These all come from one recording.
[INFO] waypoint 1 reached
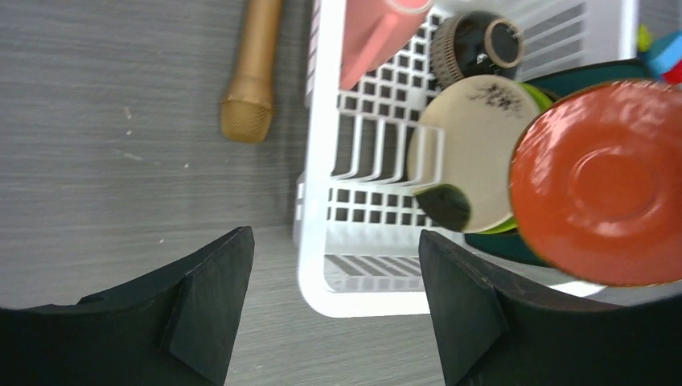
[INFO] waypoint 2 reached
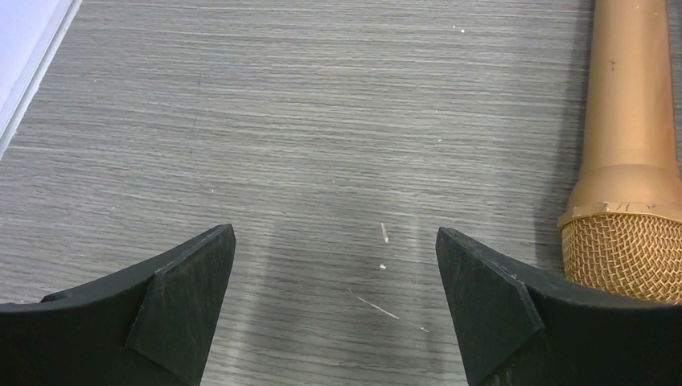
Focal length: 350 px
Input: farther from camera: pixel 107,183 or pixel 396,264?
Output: pixel 107,183
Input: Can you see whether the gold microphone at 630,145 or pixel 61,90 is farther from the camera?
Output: pixel 61,90
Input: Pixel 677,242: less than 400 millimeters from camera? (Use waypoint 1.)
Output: yes
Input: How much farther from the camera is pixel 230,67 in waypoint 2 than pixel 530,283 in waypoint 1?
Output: 145 millimeters
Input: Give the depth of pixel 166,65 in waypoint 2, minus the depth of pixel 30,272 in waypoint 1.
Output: -45 millimeters
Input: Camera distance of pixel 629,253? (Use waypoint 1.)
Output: 197 millimeters
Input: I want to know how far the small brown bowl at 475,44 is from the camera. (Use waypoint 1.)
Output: 368 millimeters
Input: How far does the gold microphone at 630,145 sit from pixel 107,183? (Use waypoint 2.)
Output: 278 millimeters
